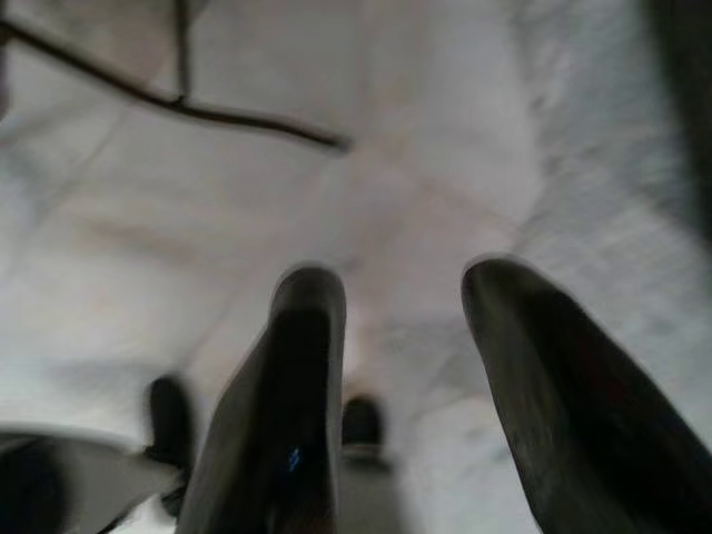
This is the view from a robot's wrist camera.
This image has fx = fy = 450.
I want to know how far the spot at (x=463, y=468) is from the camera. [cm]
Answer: 63.6 cm
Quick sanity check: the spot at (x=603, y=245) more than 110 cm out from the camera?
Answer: No
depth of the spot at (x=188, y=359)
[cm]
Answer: 65.7 cm
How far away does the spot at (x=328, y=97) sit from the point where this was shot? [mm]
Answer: 774 mm
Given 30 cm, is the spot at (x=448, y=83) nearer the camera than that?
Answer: No
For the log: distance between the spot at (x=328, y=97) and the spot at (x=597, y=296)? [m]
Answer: 0.537 m
